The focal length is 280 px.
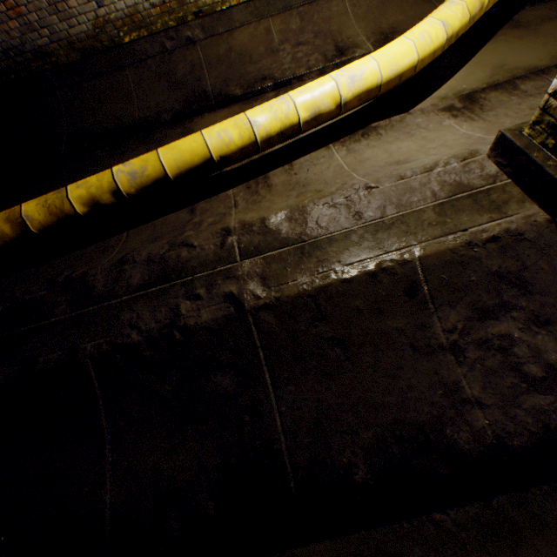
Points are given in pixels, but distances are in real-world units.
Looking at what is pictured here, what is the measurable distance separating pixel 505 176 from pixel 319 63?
3418mm

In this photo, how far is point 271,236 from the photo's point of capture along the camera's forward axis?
7.59ft

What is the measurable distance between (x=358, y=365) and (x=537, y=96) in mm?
3543

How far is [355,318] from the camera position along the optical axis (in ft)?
6.54

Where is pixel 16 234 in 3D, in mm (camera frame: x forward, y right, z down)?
(2766, -2606, -436)

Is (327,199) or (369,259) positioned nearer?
(369,259)

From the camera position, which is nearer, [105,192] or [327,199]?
[327,199]

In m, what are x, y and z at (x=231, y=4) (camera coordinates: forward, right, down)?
(4.49, -0.76, -4.41)

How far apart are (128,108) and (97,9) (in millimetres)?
1336

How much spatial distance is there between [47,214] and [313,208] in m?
2.61

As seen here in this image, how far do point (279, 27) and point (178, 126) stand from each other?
92.9 inches

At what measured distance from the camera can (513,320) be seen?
1.91 metres

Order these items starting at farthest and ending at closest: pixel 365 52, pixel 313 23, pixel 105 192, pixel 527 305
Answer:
pixel 313 23 → pixel 365 52 → pixel 105 192 → pixel 527 305

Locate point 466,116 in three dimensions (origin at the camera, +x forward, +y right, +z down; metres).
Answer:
(3.05, 2.06, -1.78)

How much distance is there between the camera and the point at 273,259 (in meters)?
2.20

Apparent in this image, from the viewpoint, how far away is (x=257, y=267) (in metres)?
2.19

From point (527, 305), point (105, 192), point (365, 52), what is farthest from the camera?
point (365, 52)

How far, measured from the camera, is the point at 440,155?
252 cm

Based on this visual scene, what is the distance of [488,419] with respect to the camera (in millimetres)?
1722

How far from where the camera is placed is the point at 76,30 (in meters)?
4.33

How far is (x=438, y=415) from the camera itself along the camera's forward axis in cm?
178

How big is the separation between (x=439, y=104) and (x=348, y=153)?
1301 mm

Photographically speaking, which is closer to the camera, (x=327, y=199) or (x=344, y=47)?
(x=327, y=199)
